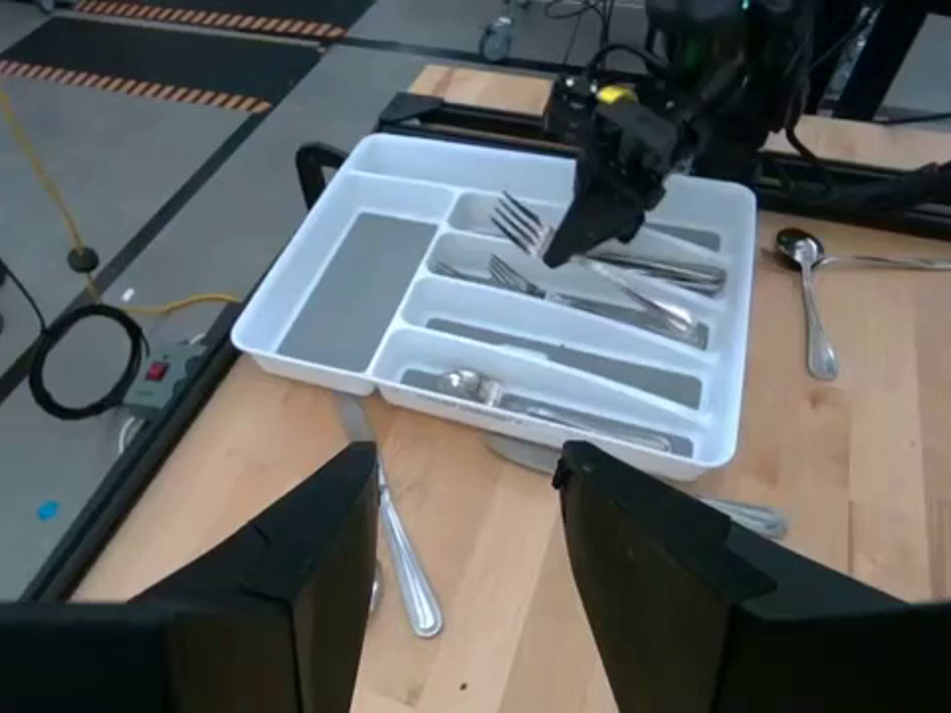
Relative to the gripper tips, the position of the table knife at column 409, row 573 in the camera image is lower.
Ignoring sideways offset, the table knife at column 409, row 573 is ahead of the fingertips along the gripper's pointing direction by 26.4 centimeters.
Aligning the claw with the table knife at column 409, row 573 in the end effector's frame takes 1.7 centimeters left and 22.8 centimeters down.
